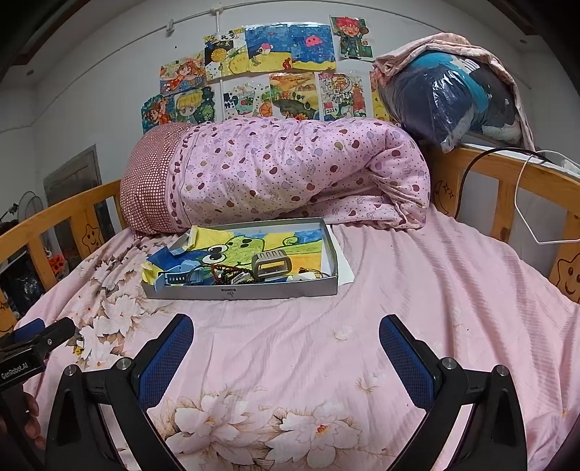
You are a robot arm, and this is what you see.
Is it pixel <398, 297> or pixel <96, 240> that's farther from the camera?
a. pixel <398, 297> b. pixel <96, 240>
b.

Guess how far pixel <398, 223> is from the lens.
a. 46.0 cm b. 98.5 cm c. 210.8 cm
a.

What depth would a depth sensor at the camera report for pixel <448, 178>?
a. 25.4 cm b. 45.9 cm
b.

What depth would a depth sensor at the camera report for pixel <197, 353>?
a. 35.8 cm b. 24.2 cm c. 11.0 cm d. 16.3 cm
b.

